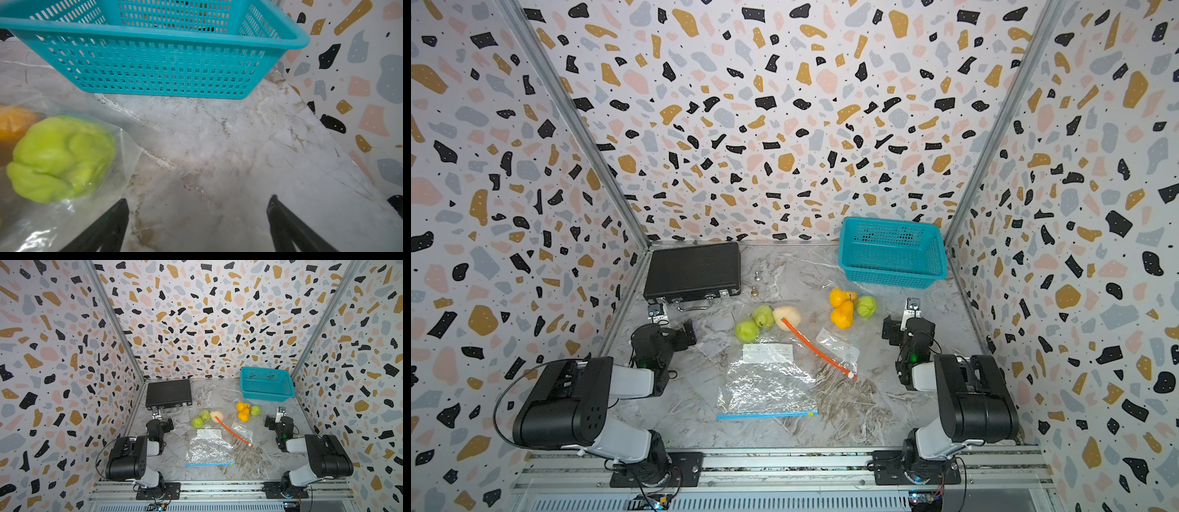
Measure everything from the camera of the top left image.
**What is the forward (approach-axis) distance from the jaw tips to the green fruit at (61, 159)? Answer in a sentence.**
Counting only the direction the gripper points, the green fruit at (61, 159) is ahead of the jaw tips by 1.7 centimetres.

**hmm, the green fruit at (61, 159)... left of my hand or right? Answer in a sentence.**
Aligning the TCP with the green fruit at (61, 159) requires a shift to the left.

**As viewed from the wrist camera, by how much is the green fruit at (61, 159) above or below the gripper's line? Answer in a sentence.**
Relative to where the jaws point in the wrist view, the green fruit at (61, 159) is 2.2 centimetres up.

